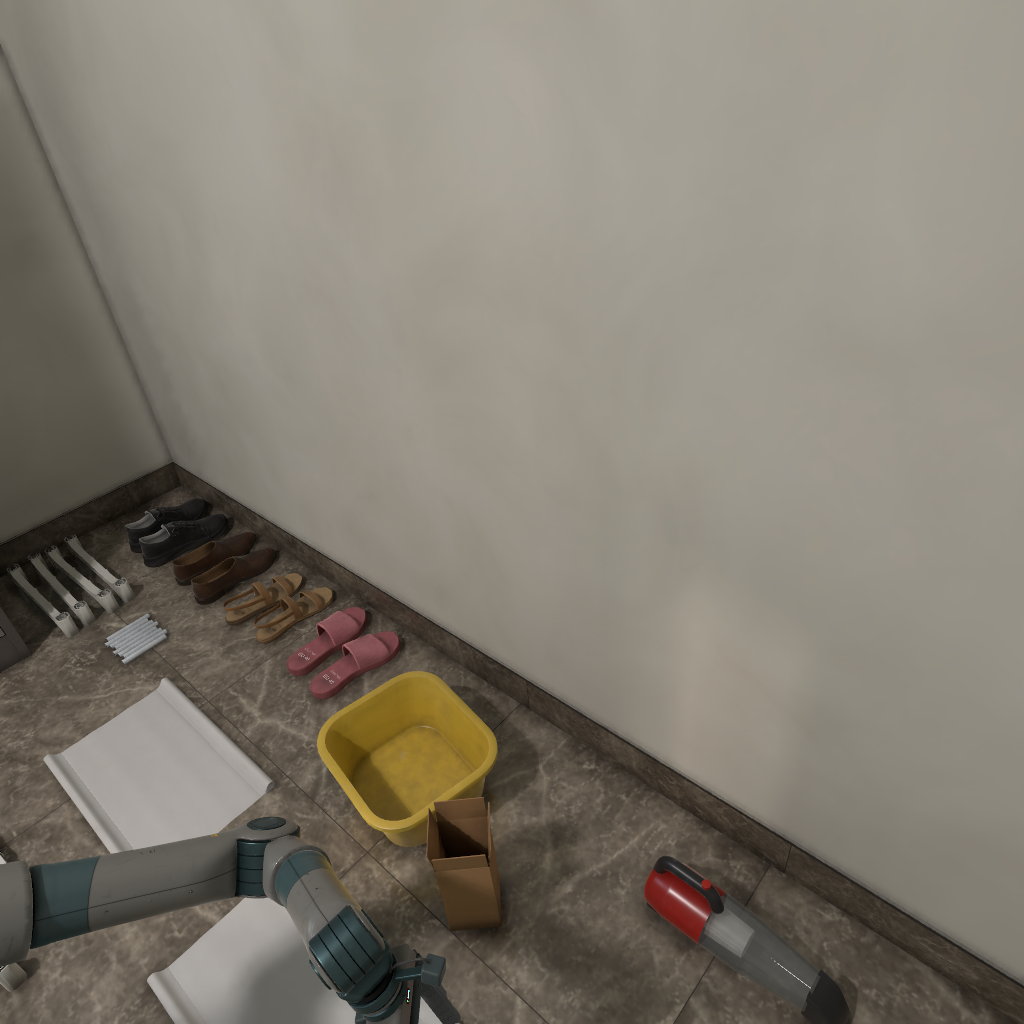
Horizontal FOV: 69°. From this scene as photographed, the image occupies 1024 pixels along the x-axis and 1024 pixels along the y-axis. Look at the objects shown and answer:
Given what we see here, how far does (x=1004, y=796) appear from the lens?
1044 millimetres

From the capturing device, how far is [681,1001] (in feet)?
4.285

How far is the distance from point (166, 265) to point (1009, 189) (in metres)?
1.973

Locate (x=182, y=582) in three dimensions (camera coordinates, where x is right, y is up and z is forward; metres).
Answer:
(-1.050, -0.225, 2.357)

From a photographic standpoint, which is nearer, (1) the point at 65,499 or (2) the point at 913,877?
(2) the point at 913,877

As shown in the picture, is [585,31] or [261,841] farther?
[261,841]

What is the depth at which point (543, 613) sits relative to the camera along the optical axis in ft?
5.291

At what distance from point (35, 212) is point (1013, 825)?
2801 mm

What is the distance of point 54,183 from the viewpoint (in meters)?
2.243

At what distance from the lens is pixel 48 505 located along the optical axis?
2544mm

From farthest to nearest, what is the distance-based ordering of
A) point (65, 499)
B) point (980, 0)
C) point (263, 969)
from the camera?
point (65, 499) > point (263, 969) > point (980, 0)

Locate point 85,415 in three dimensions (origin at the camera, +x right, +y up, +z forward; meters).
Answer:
(-1.461, 0.331, 2.535)

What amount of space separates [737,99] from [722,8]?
0.089m

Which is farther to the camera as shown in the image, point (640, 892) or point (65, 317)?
point (65, 317)

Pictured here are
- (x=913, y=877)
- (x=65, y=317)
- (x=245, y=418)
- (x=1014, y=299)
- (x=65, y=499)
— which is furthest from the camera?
(x=65, y=499)

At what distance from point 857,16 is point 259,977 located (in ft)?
5.652

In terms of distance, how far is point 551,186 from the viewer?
105.0cm

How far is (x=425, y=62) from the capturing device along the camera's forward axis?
1092mm

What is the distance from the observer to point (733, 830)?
4.974 ft

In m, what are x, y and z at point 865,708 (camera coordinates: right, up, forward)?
(0.542, -0.301, 1.135)

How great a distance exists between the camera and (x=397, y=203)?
4.206 ft

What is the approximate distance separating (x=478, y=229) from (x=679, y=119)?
1.299 feet

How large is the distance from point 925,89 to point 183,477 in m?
2.690
